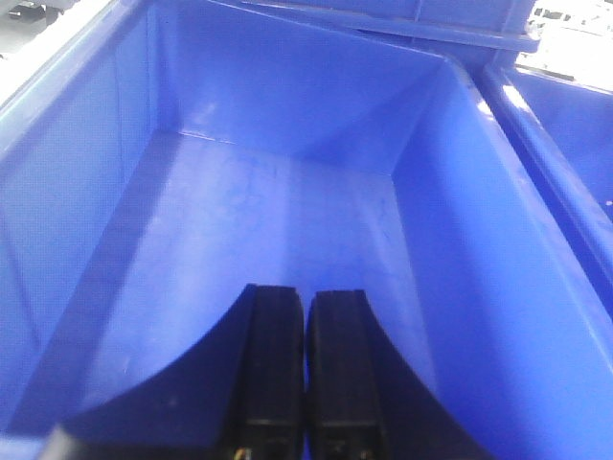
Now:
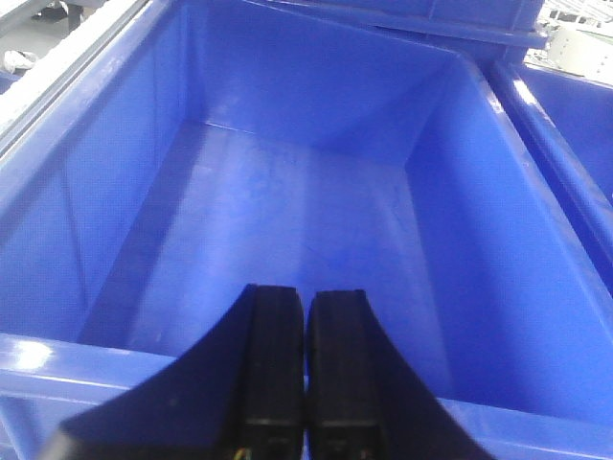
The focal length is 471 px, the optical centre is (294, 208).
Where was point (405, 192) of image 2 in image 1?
[392, 203]
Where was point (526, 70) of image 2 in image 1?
[517, 75]
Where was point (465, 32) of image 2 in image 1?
[453, 35]
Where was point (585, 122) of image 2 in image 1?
[579, 128]
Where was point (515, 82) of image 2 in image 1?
[506, 88]
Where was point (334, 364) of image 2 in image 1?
on the gripper
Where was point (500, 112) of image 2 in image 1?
[490, 119]
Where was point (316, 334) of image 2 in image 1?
on the gripper
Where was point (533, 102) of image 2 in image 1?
[524, 108]
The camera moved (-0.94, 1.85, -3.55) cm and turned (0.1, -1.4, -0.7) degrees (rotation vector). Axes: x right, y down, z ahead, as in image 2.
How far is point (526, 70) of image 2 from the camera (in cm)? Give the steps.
Same point in image 1: (517, 75)
Lens distortion: small
Without the rotation = (517, 75) rotated by (-0.1, 1.4, 0.7) degrees = (533, 77)
Shift in x = 533 − 526 = 7 px, too small to triangulate
Depth by eye ≈ 57.8 cm
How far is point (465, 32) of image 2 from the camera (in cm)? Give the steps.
Same point in image 1: (453, 35)
Lens distortion: small
Without the rotation = (453, 35) rotated by (-0.1, 1.4, 0.7) degrees = (468, 36)
Shift in y = 36 − 32 = 4 px, too small to triangulate
Depth by eye ≈ 56.5 cm
